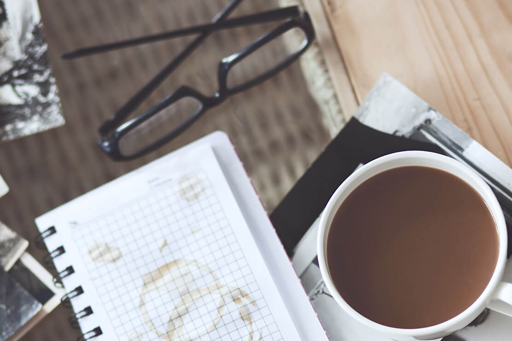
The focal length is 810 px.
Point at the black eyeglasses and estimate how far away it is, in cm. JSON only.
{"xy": [191, 98], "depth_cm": 45.9}
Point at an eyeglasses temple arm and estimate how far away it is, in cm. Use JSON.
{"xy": [187, 31], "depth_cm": 45.4}
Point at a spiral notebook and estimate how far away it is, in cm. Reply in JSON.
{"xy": [184, 296], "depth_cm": 43.1}
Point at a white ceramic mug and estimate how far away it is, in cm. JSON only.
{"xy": [492, 291], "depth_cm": 37.1}
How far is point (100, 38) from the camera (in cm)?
47.3
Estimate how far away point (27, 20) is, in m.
0.473
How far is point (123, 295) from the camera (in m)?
0.436
